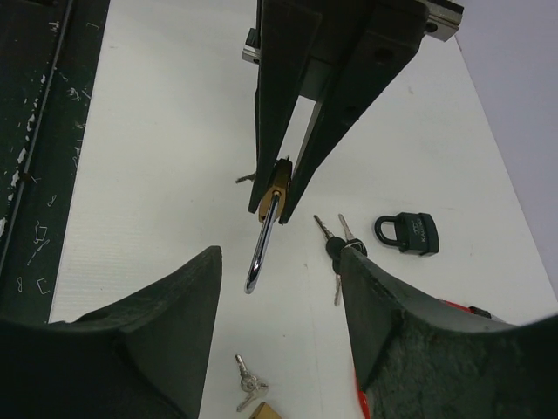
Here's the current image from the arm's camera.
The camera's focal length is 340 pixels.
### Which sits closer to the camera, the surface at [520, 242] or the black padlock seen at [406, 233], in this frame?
The black padlock seen at [406, 233] is closer to the camera.

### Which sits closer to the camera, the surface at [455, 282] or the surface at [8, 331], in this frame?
The surface at [8, 331] is closer to the camera.

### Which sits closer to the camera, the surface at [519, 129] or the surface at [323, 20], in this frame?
The surface at [323, 20] is closer to the camera.

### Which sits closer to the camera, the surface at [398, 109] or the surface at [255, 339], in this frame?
The surface at [255, 339] is closer to the camera.

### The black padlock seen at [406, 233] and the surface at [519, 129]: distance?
Somewhere around 0.390 meters.

